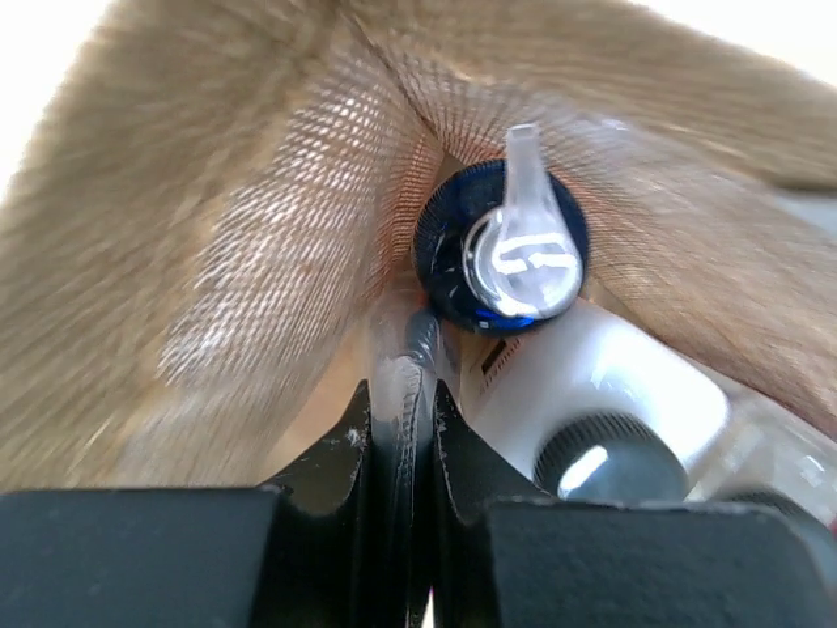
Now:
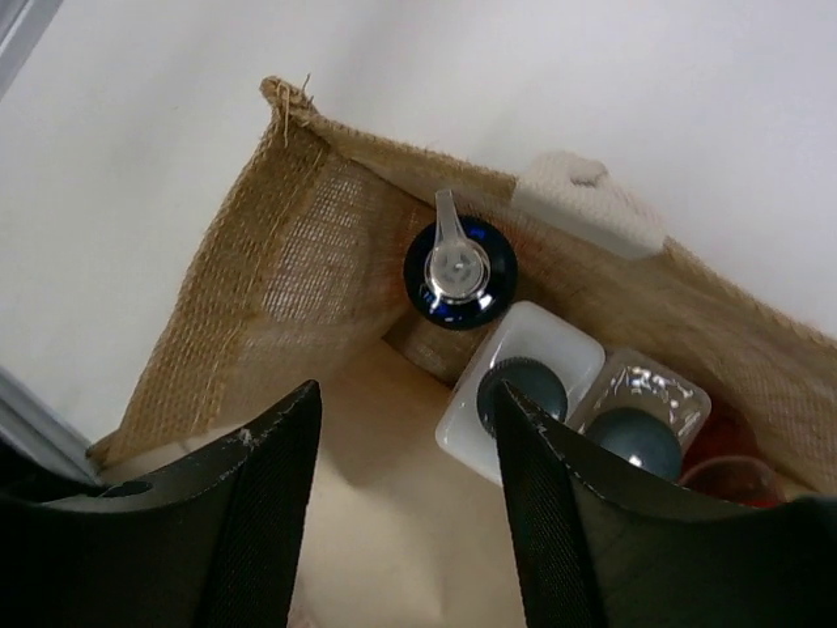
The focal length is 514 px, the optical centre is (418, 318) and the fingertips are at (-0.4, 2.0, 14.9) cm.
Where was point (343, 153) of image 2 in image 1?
[368, 34]
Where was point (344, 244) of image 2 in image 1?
[335, 221]
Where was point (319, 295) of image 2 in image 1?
[286, 316]
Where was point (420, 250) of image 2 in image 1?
[443, 209]
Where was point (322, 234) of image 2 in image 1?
[294, 209]
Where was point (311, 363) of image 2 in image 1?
[267, 413]
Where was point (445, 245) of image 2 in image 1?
[518, 225]
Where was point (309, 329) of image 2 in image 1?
[265, 372]
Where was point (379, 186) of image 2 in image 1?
[401, 107]
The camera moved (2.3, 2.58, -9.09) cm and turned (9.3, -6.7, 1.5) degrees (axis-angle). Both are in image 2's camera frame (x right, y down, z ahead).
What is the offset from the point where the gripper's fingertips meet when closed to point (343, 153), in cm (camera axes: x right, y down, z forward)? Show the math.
Same point in image 1: (368, 34)
Lens distortion: small
With the camera's turn undone = (368, 34) rotated by (-9.3, 6.7, -1.5) degrees = (424, 136)
Parallax in x = 424 - 343 = 81 px
Pixels from centre = 424 - 418 = 6 px
Depth = (focal length · move right - pixels from centre · move ahead) / parallax = (514 · 2.3 - 6 · (-9.09)) / 81 = (1182.2 - (-54.54)) / 81 = 1236.74 / 81 = 15.3 cm
Right of the camera = (x - centre x) · depth / focal length = (343 - 418) · 15.3 / 514 = -2.2 cm
Down from the camera = (y - centre y) · depth / focal length = (153 - 318) · 15.3 / 514 = -4.9 cm
From the fingertips = (right, down, depth) - fingertips = (-2.2, -4.9, 15.3) - (-0.4, 2.0, 14.9) = (-1.8, -6.9, 0.4) cm
Between the fingers? no
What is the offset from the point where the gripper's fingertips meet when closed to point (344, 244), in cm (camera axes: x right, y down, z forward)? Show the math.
Same point in image 1: (335, 221)
Lens distortion: small
With the camera's turn undone = (335, 221) rotated by (-9.3, 6.7, -1.5) degrees = (395, 308)
Parallax in y = 308 - 244 = 64 px
Pixels from centre = 308 - 318 = -10 px
Depth = (focal length · move down - pixels from centre · move ahead) / parallax = (514 · 2.58 - (-10) · (-9.09)) / 64 = (1326.12 - 90.9) / 64 = 1235.22 / 64 = 19.3 cm
Right of the camera = (x - centre x) · depth / focal length = (344 - 418) · 19.3 / 514 = -2.8 cm
Down from the camera = (y - centre y) · depth / focal length = (244 - 318) · 19.3 / 514 = -2.8 cm
From the fingertips = (right, down, depth) - fingertips = (-2.8, -2.8, 19.3) - (-0.4, 2.0, 14.9) = (-2.4, -4.8, 4.4) cm
Between the fingers? no
